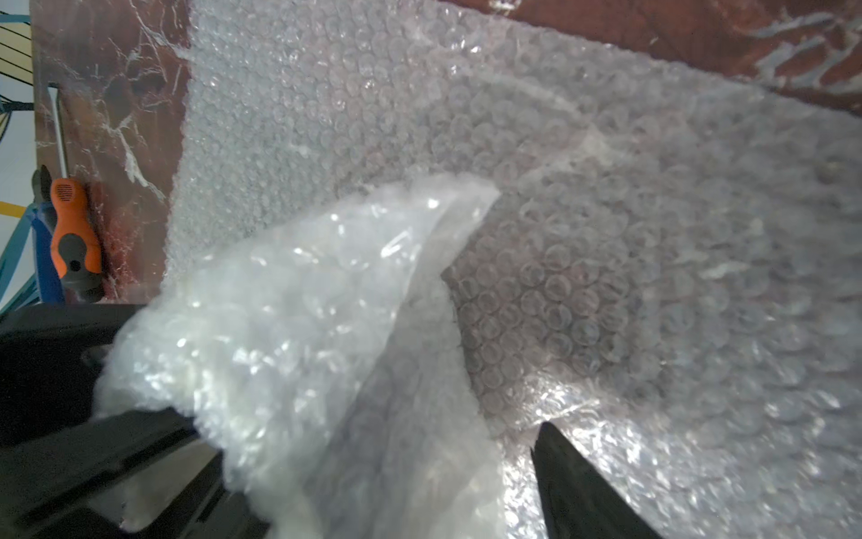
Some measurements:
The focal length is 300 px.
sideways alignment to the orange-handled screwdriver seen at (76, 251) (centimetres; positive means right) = -32.5
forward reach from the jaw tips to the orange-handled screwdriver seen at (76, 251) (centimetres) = 19.1
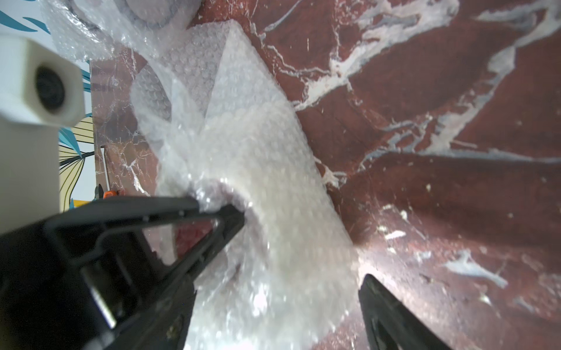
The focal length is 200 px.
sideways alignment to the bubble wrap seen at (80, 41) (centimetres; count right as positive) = -23.0
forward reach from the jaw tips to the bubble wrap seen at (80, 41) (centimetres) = 20.5
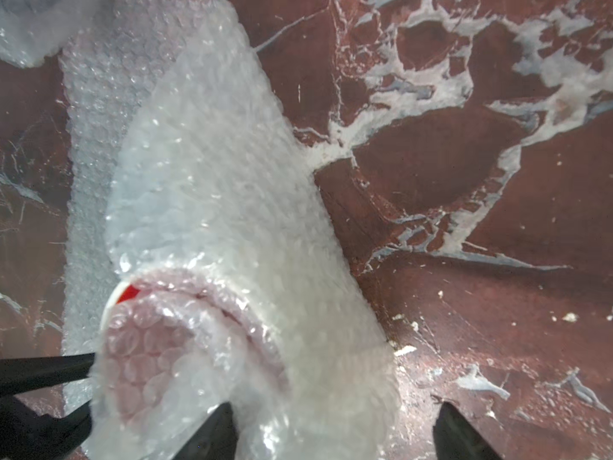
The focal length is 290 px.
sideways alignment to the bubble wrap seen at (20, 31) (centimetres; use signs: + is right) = -16.8
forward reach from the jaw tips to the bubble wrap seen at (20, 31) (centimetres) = 12.2
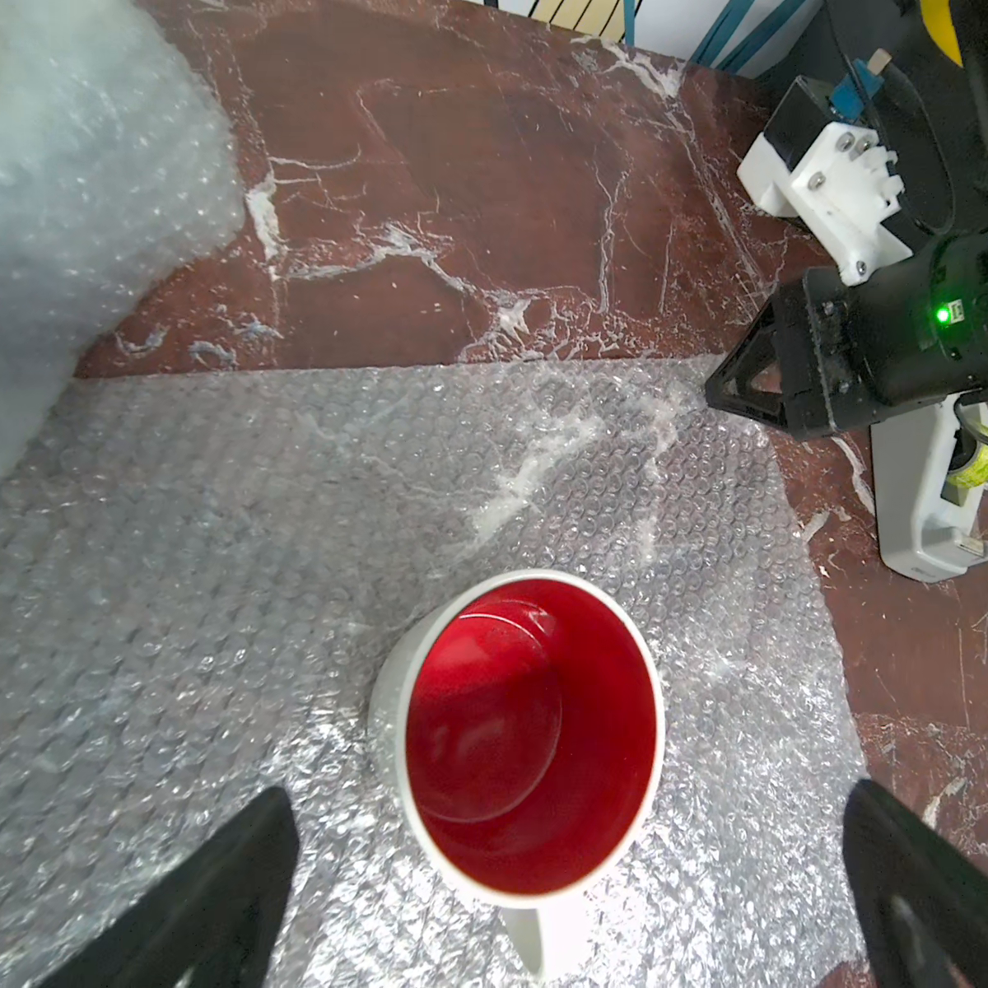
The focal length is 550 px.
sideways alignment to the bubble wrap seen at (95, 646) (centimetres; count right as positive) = -16.2
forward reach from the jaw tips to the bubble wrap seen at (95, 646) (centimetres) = 8.4
